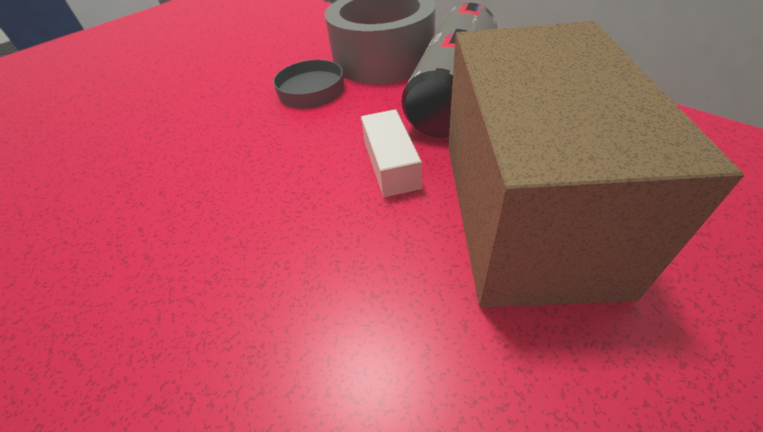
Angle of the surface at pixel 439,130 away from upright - 0 deg
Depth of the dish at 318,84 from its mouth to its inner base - 1.1 cm
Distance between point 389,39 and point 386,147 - 13.1 cm
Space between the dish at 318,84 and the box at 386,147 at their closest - 7.0 cm
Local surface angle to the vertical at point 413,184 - 0 deg
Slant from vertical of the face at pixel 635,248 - 0 deg
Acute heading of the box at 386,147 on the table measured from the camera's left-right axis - 77 deg
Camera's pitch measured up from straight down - 42 deg
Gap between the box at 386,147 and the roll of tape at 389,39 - 8.5 cm
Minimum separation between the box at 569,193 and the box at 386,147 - 2.3 cm
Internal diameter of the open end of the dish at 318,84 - 6.2 cm
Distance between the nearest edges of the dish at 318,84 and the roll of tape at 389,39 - 0.4 cm
